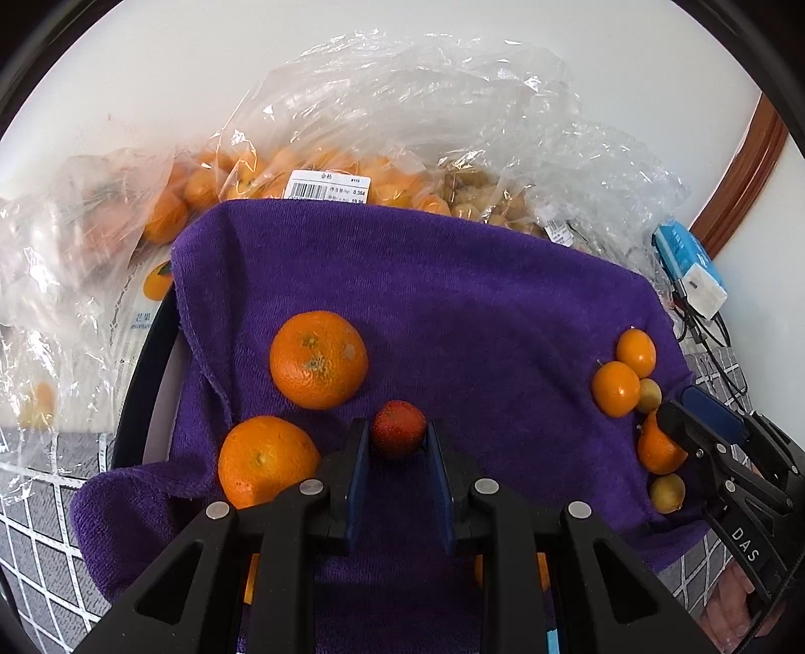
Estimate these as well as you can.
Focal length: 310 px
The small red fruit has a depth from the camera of 0.112 m.
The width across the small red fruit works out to 0.020 m.
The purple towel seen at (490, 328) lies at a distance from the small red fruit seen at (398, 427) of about 0.089 m.
